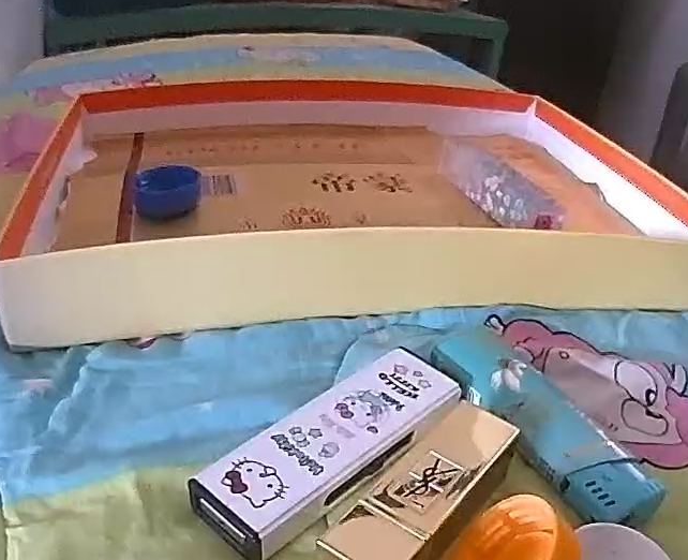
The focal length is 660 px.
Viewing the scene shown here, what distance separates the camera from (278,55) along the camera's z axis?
2.213 feet

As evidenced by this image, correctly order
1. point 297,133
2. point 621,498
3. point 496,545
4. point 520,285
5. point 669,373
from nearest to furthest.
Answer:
1. point 496,545
2. point 621,498
3. point 669,373
4. point 520,285
5. point 297,133

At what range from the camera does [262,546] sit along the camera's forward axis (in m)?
0.13

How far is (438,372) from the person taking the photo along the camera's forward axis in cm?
18.7

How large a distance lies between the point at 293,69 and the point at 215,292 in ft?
1.49

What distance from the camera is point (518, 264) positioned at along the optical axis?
23.1cm

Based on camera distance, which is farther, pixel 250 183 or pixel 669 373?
pixel 250 183

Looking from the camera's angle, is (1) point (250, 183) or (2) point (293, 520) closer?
(2) point (293, 520)

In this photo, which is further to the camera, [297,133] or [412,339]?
[297,133]

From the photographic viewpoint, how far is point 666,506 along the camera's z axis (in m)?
0.16

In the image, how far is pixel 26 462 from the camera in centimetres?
15.8

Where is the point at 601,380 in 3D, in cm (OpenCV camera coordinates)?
(8.4, 3.0, 20.5)

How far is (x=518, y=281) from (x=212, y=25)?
3.205 ft

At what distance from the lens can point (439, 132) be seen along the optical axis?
437 mm

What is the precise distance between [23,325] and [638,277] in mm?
225

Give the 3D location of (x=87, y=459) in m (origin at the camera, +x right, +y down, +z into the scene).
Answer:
(-0.068, 0.043, 0.161)

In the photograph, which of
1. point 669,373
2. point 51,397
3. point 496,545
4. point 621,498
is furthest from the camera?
point 669,373

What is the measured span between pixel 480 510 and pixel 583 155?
295 millimetres

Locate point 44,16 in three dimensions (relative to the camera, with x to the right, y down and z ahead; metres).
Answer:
(-0.487, -0.465, 0.960)

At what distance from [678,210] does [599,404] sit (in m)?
0.16

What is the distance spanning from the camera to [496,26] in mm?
1178

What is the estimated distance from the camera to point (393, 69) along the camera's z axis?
653 millimetres

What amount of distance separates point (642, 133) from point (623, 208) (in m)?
2.22
